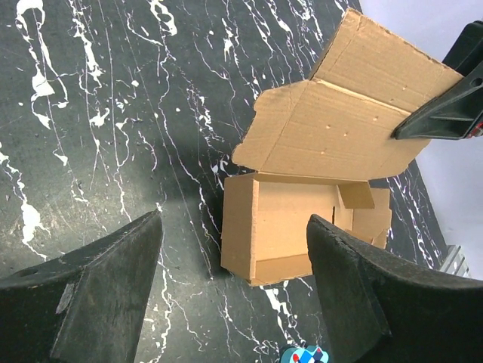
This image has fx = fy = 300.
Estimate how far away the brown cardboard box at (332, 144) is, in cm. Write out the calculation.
Actual size ≈ 22.7 cm
Opposite edges: (270, 283), (385, 29)
Apparent size = √((385 - 270)² + (283 - 29)²) = 279 px
Distance = focal length · actual size / apparent size = 300 · 22.7 / 279 = 24.4 cm
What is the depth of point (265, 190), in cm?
33.5
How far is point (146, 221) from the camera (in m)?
0.13
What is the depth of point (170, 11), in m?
0.33
